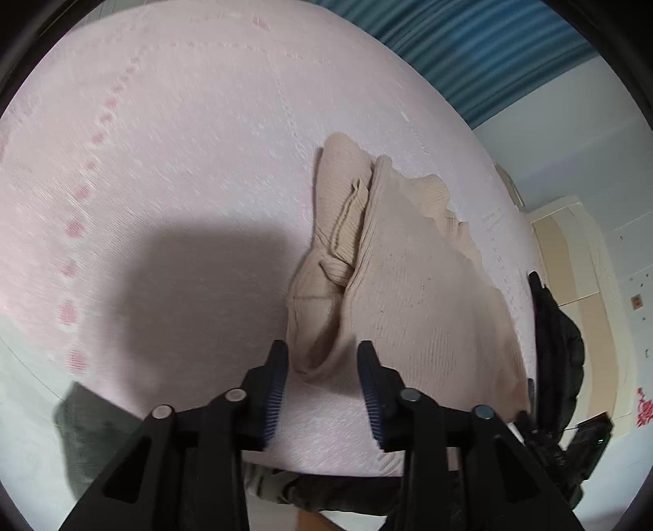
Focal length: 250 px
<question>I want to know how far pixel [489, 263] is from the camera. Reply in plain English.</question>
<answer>Depth: 17 in.</answer>
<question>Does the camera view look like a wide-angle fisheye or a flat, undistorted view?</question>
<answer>Wide-angle fisheye</answer>
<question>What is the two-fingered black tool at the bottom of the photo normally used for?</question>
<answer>It is used for gripping and picking up objects.</answer>
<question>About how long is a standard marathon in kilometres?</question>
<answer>About 42 kilometres</answer>
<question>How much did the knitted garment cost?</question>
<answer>The photo can't show what the garment cost, so I can't tell.</answer>
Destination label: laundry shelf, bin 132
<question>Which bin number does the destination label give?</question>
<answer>Bin 132</answer>
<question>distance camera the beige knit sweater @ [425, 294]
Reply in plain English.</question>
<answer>8 in or so.</answer>
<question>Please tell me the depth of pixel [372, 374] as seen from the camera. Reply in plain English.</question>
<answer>Maybe 4 in.</answer>
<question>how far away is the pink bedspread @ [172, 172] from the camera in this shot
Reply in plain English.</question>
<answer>5 in.</answer>
